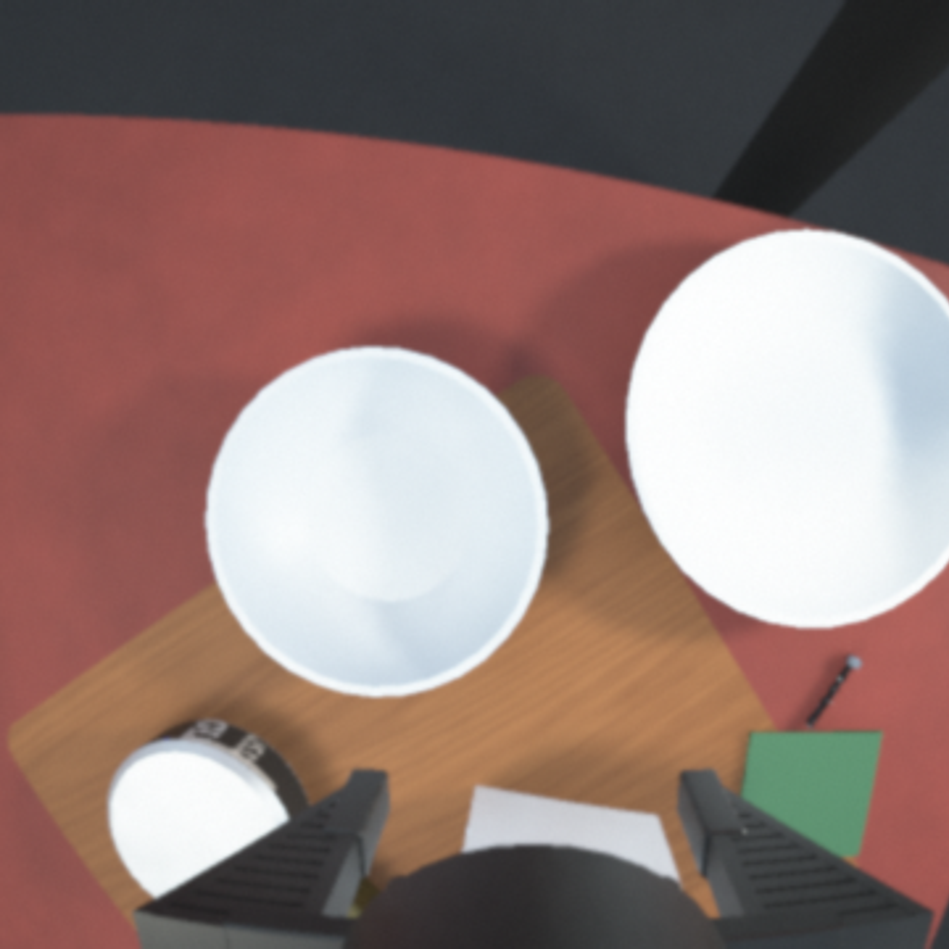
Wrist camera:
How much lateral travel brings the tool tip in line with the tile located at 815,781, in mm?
120 right
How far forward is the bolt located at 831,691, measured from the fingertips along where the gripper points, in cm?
14
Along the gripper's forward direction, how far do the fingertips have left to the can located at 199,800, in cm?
11
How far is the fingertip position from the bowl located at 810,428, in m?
0.20
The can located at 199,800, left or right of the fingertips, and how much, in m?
0.13 left
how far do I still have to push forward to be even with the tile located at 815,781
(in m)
0.14
